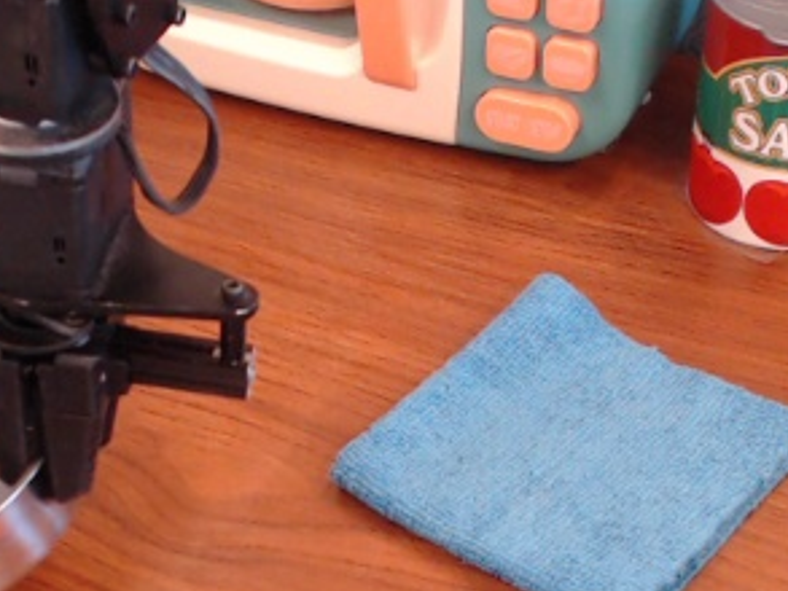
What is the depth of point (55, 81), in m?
0.339
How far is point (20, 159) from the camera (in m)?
0.346
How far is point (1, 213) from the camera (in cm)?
36.6
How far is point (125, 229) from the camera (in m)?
0.403
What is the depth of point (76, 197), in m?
0.361
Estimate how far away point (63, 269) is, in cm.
37.5
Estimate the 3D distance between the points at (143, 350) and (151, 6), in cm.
8.4
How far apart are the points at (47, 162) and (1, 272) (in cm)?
4.0
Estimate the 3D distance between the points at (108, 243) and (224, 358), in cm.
3.9
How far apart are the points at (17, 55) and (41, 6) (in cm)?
1.4
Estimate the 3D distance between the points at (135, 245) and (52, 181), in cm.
4.2
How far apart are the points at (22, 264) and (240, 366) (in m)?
0.057
